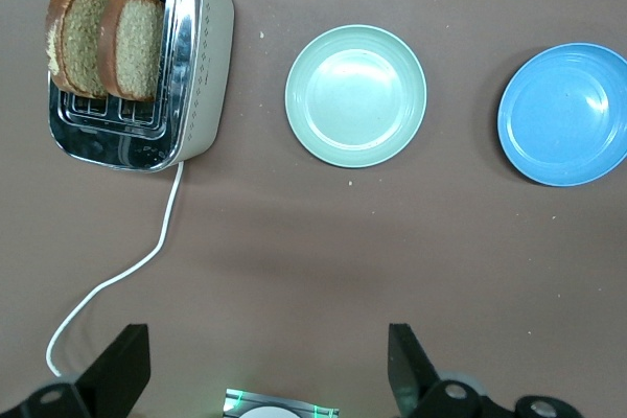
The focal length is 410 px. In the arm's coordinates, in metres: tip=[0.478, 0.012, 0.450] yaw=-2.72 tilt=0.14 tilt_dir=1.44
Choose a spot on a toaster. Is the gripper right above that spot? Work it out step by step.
Toaster: pixel (204, 60)
Where the gripper would land: (310, 158)
Error right in the picture ≈ -0.114 m
Error up in the picture ≈ 0.137 m
Picture right, in the arm's axes = (cos(yaw), sin(yaw)) = (cos(-2.72), sin(-2.72)) = (-0.912, -0.409)
Picture up, in the arm's axes = (-sin(yaw), cos(yaw)) = (0.409, -0.912)
Move = error right × picture right + error up × picture up = -0.114 × (-0.912, -0.409) + 0.137 × (0.409, -0.912) = (0.160, -0.078) m
Target = tip + move = (0.478, 0.012) + (0.160, -0.078) = (0.638, -0.066) m
Distance to move = √(0.160² + (-0.078)²) = 0.178 m
Lined up (within 0.02 m)? 0.178 ≥ 0.02, so no
